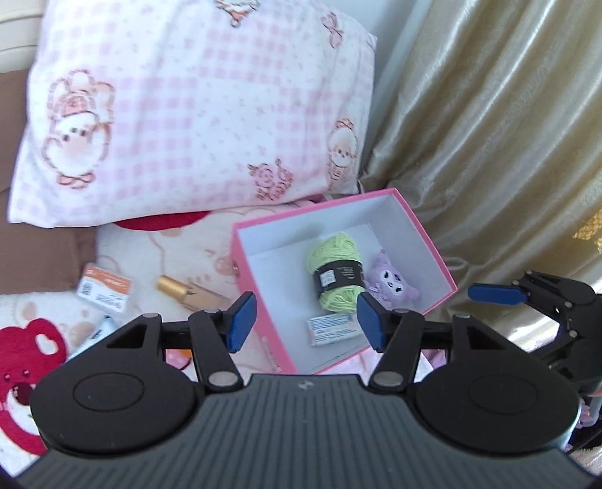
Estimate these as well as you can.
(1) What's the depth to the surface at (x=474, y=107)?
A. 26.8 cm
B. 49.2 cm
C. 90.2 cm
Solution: B. 49.2 cm
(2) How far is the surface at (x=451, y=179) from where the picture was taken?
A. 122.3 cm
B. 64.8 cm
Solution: B. 64.8 cm
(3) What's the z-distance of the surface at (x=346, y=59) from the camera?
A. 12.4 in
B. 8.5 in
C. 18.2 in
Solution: C. 18.2 in
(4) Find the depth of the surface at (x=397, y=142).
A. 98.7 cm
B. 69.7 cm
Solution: B. 69.7 cm
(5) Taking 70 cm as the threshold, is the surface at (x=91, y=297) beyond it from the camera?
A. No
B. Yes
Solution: A. No
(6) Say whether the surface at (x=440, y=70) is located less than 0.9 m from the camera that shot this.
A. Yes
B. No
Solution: A. Yes
